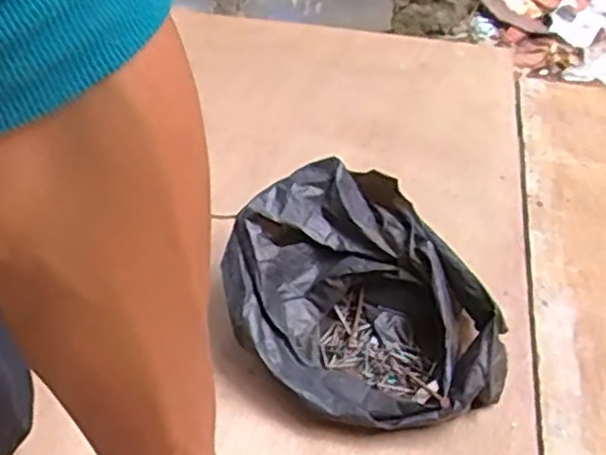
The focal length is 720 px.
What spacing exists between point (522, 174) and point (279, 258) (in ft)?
0.962

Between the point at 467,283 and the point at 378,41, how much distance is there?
42.8cm

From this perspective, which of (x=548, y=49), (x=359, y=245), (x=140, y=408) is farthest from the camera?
(x=548, y=49)

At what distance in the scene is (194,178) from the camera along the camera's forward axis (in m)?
0.214

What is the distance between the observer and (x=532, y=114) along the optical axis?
2.514 ft

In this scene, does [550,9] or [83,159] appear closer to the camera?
[83,159]

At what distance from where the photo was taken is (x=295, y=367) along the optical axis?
1.641ft

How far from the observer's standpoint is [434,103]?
2.489ft

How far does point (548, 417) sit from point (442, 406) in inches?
3.22

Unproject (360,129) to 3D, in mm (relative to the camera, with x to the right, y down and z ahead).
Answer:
(59, -100, 735)

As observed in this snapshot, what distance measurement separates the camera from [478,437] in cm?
49.6

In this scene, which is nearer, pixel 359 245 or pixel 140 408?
pixel 140 408

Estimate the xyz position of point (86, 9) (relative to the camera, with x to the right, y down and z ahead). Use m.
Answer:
(-0.052, -0.052, 0.170)

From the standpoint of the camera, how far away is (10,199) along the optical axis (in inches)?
7.39

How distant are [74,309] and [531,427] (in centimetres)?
37.9

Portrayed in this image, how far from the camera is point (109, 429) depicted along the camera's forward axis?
0.918 ft

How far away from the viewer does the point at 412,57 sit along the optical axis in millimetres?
830

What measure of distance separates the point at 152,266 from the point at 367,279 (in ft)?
1.196

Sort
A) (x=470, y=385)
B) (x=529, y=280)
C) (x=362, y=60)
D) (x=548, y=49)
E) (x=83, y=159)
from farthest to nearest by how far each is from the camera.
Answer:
(x=548, y=49) > (x=362, y=60) > (x=529, y=280) > (x=470, y=385) > (x=83, y=159)

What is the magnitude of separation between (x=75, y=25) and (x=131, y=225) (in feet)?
0.197

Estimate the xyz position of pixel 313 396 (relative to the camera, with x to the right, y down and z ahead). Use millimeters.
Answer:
(7, 112, 485)

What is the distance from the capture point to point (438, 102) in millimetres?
760

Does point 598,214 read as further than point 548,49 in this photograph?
No
